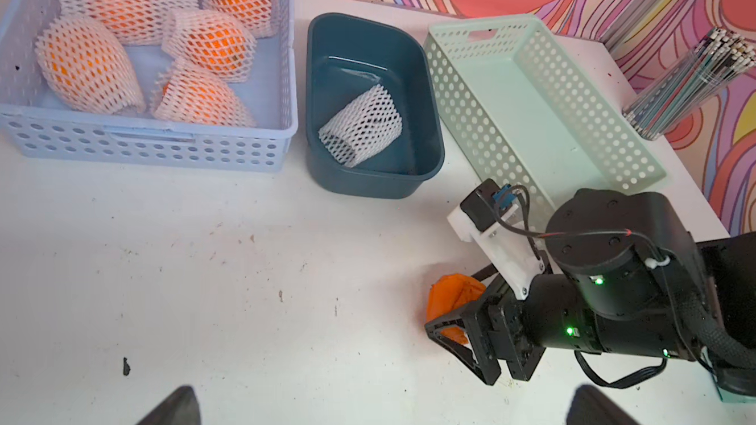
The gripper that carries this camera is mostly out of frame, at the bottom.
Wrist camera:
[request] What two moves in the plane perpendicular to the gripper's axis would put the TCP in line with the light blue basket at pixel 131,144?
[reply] Left by 238 millimeters; down by 36 millimeters.
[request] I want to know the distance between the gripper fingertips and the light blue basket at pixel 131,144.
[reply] Around 367 millimeters.
